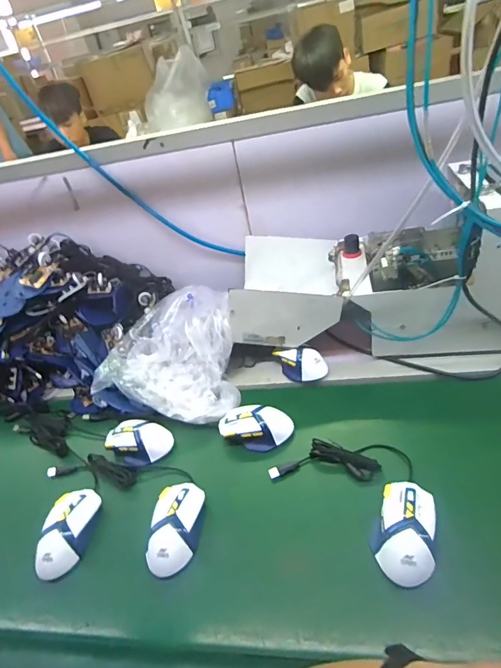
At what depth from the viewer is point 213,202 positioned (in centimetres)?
87.3

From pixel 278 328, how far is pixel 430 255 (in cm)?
30.5

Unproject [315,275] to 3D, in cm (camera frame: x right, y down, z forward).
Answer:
(14.5, -13.0, 88.1)

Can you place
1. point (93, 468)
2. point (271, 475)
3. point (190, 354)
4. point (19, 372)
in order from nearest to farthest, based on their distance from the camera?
point (271, 475)
point (93, 468)
point (190, 354)
point (19, 372)

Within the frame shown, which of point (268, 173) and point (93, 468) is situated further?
point (268, 173)

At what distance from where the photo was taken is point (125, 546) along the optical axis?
0.594 m

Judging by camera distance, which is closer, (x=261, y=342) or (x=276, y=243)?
(x=261, y=342)

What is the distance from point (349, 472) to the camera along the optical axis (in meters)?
0.600

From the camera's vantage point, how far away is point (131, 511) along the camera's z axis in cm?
63.3

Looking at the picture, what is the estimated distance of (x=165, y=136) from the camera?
0.785m

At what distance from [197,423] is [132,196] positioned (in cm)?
52.3

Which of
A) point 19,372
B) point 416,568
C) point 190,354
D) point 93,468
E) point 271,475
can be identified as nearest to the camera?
point 416,568

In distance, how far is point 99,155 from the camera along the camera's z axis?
2.661 feet

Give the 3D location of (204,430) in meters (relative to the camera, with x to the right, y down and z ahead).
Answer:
(-0.082, 0.173, 0.709)

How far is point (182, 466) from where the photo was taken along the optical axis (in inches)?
26.29

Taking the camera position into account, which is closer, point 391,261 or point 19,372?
point 391,261

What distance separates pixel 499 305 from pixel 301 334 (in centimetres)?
36.5

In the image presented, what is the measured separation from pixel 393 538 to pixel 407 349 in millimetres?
364

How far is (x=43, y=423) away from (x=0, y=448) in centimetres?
10.8

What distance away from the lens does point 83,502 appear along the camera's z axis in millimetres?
628

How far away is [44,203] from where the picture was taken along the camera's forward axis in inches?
35.85

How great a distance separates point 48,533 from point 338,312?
575 mm

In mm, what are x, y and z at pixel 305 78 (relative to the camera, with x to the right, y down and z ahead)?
(237, -1106, 1711)
